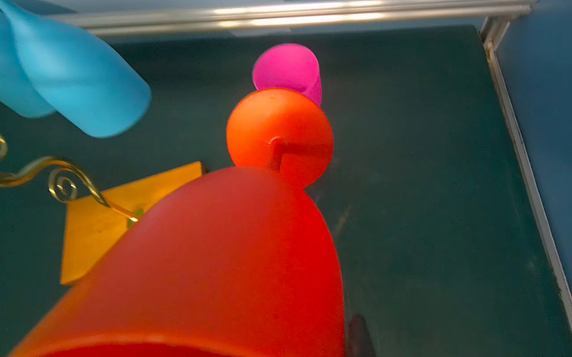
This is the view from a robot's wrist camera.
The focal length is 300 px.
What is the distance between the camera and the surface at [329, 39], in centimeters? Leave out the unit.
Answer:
59.6
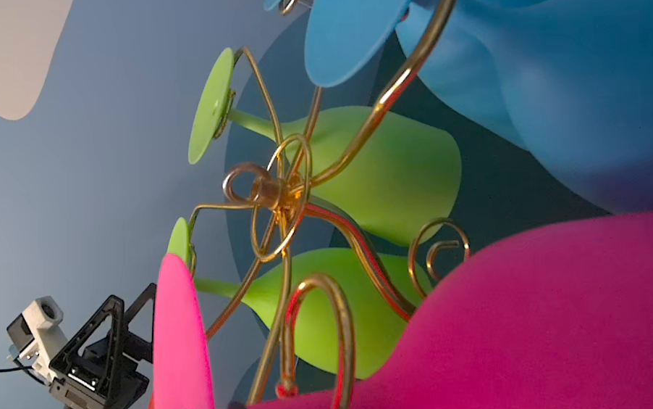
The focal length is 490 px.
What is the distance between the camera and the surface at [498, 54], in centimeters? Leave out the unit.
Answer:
18.8
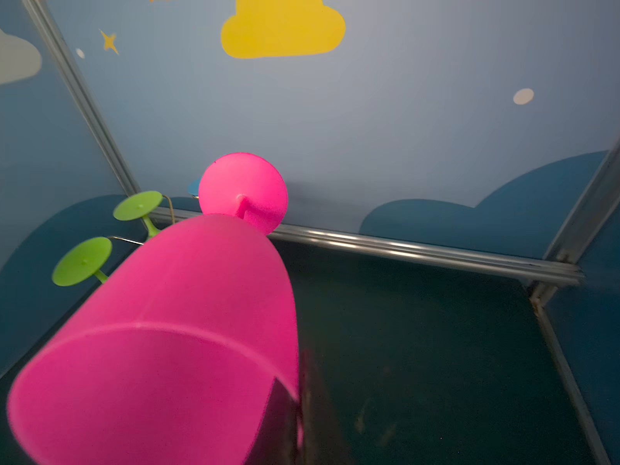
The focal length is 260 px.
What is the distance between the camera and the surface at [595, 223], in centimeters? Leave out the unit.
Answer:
52.2
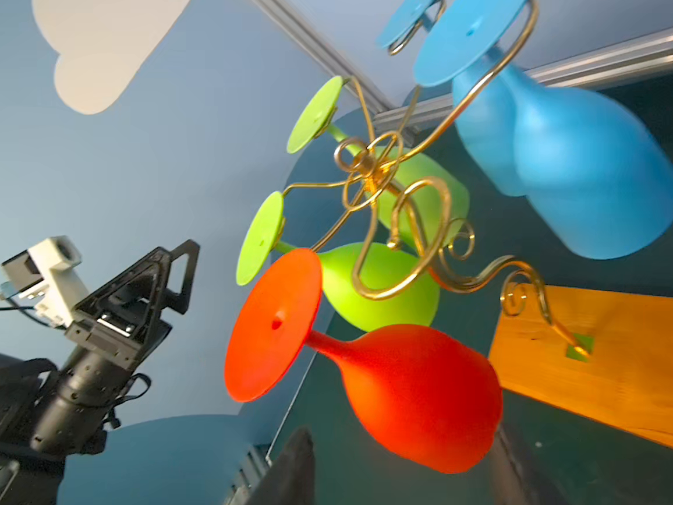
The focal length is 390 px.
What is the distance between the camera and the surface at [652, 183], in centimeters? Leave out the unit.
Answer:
21.2
